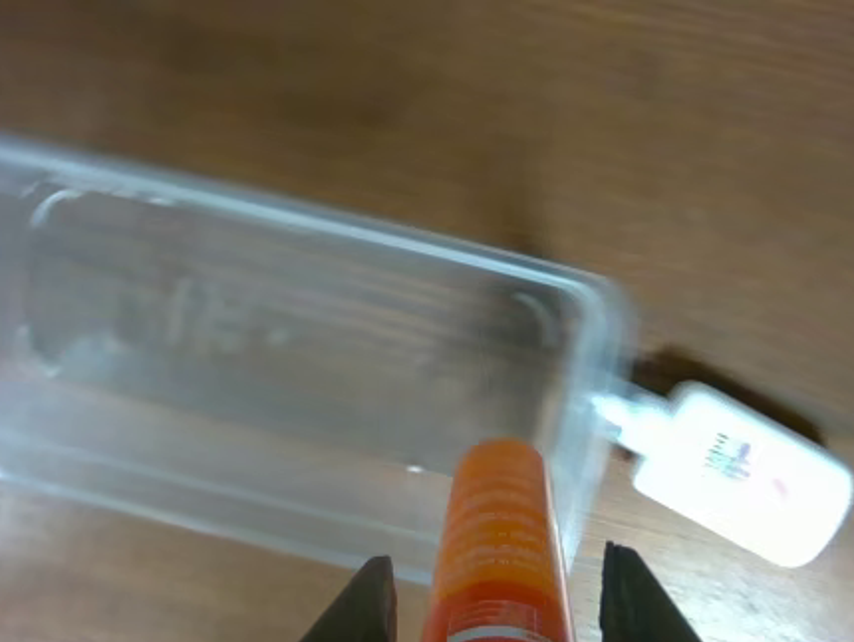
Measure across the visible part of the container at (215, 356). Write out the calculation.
Physical span ≈ 19.0 cm
Opposite edges: (167, 520), (245, 192)
Apparent span = √((245 - 167)² + (520 - 192)²) = 337 px
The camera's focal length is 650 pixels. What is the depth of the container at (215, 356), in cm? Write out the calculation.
Depth = focal length · physical span / apparent span = 650 · 19.0 / 337 = 36.6 cm
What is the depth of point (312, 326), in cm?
34.5
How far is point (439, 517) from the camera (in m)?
0.357
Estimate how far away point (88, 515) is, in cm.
36.8
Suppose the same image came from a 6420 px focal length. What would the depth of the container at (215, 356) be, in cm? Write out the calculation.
Depth = focal length · physical span / apparent span = 6420 · 19.0 / 337 = 362.0 cm
